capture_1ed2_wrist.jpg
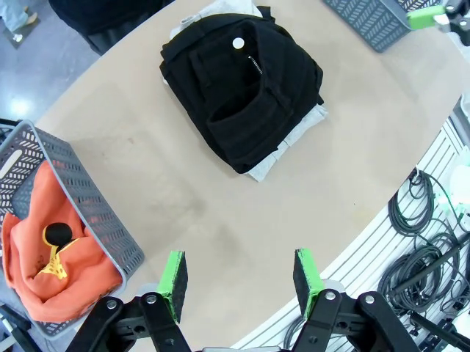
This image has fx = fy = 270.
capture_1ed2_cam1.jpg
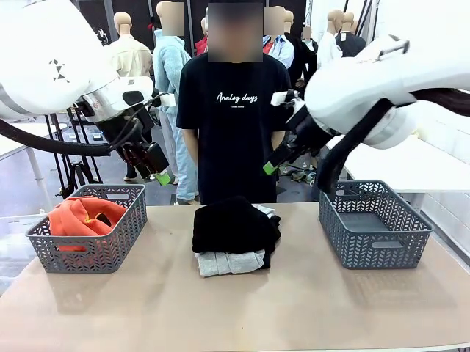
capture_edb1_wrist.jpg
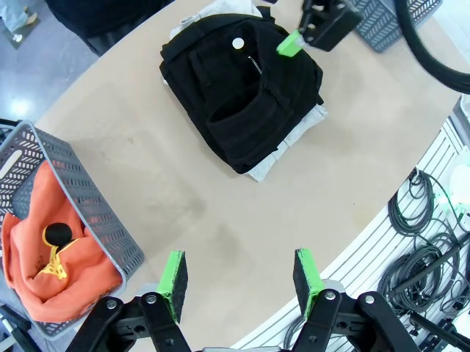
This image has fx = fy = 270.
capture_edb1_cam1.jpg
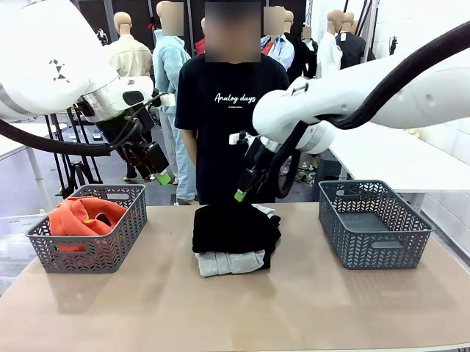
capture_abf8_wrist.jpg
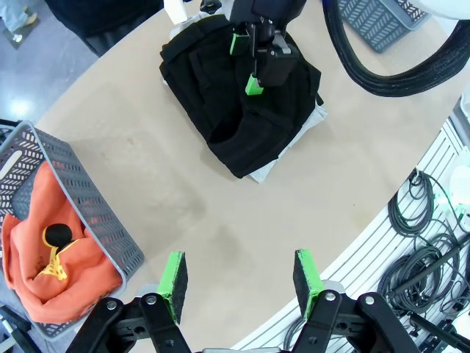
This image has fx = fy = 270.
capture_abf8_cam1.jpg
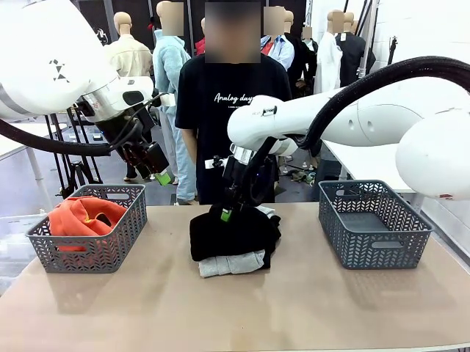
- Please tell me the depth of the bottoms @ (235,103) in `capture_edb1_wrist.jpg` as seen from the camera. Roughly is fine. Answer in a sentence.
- It's 14 inches away.
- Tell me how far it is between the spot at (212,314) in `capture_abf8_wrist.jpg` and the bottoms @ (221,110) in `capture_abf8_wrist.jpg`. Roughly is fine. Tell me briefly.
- Looks like 14 inches.
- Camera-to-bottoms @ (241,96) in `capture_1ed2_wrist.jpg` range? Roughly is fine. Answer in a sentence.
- The bottoms @ (241,96) in `capture_1ed2_wrist.jpg` sits about 14 inches away.
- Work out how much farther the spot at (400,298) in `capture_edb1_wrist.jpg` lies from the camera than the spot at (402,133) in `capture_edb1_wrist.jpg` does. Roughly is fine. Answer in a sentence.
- That's about 4 inches.
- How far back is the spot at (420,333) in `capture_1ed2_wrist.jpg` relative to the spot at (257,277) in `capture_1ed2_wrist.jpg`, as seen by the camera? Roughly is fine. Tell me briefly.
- 6 inches, approximately.
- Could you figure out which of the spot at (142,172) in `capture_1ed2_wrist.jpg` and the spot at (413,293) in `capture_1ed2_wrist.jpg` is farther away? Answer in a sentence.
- My answer is the spot at (413,293) in `capture_1ed2_wrist.jpg`.
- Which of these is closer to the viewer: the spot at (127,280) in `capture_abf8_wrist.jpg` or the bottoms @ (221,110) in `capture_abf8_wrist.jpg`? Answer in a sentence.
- The spot at (127,280) in `capture_abf8_wrist.jpg` is closer to the camera.
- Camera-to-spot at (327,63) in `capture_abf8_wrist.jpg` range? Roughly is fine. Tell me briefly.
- 18 inches from the camera.
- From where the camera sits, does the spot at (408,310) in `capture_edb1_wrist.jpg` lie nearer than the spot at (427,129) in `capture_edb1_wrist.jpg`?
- Nope
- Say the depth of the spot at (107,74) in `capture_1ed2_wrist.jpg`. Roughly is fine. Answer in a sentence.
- Its depth is about 18 inches.
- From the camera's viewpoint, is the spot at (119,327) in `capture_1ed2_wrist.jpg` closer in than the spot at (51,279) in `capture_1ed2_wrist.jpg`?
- Yep
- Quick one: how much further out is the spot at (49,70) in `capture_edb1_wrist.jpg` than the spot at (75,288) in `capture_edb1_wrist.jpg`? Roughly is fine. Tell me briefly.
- 40 inches, approximately.
